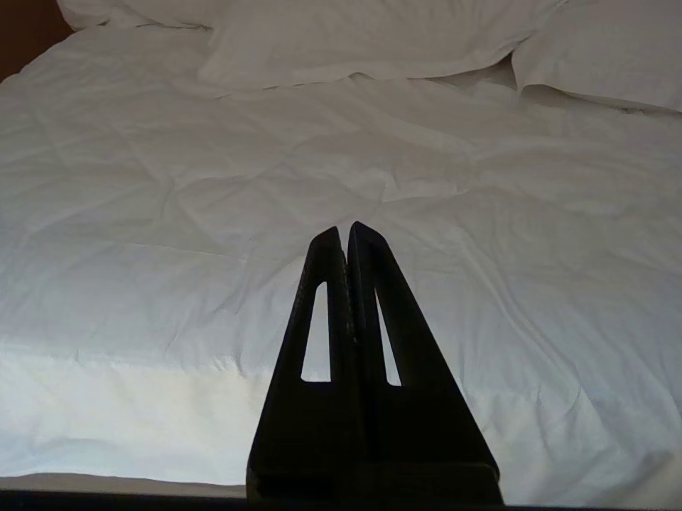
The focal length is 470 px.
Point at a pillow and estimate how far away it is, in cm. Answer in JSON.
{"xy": [285, 41], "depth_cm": 91.3}
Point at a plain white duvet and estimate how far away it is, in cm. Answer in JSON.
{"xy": [80, 235], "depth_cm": 60.7}
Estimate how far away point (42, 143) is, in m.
0.777
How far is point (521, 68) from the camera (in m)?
0.835
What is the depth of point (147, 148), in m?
0.762
